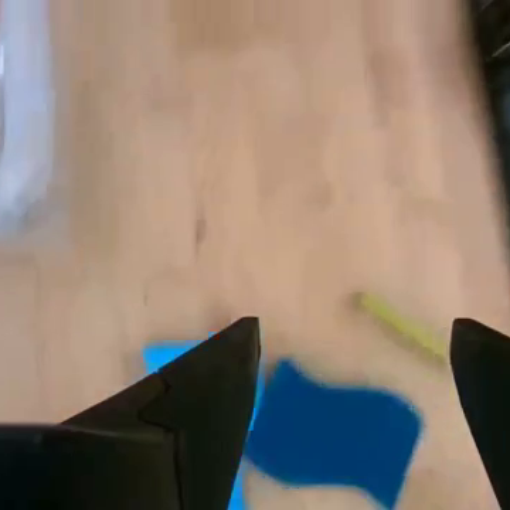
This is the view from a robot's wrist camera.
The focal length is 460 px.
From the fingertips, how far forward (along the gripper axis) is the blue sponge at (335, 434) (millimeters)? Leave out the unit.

136

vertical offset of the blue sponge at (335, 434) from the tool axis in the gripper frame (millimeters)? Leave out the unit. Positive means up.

-145

